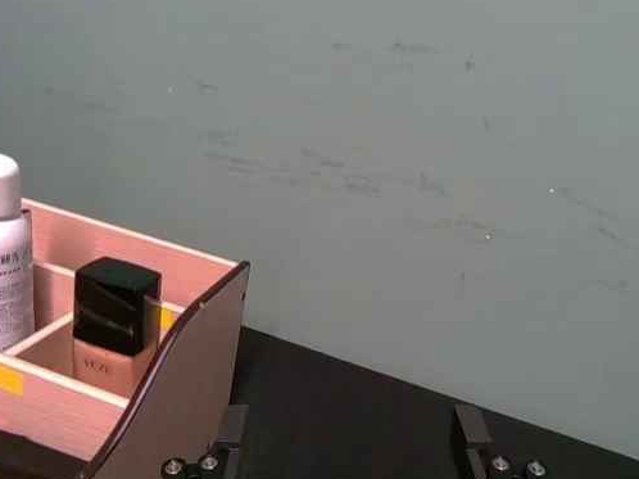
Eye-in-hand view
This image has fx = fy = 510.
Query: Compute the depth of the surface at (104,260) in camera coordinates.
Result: About 272 mm from the camera.
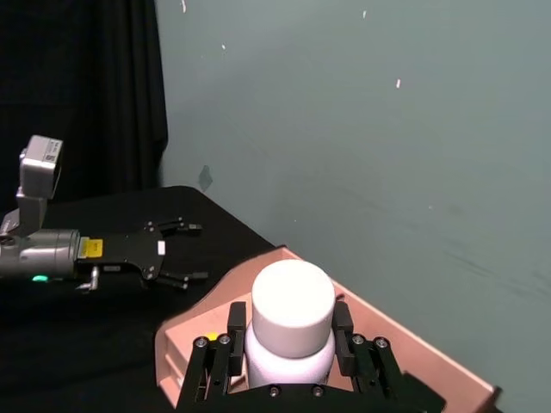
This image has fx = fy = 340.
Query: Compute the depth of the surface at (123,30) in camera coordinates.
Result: About 879 mm from the camera.
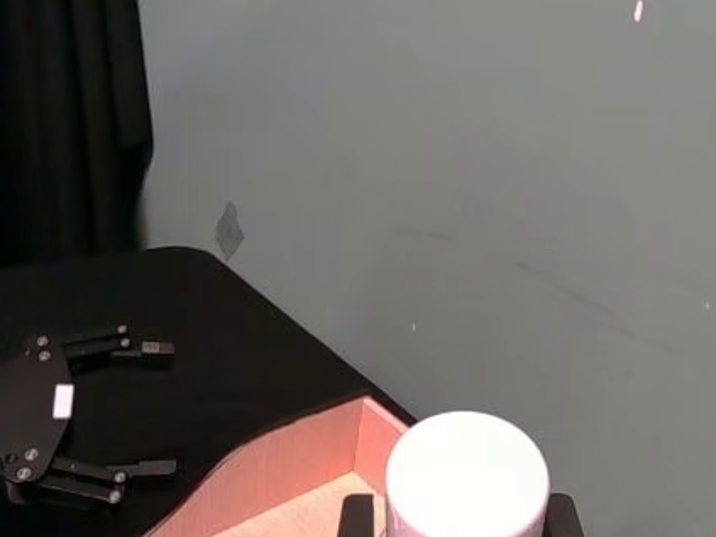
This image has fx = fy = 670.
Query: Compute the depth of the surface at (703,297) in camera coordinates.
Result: About 376 mm from the camera.
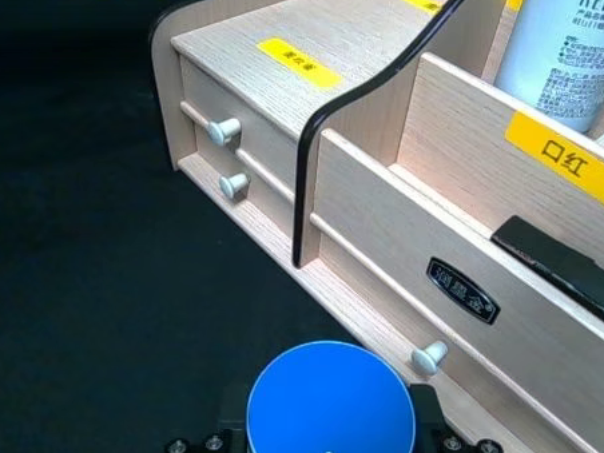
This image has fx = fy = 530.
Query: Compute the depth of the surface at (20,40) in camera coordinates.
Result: About 422 mm from the camera.
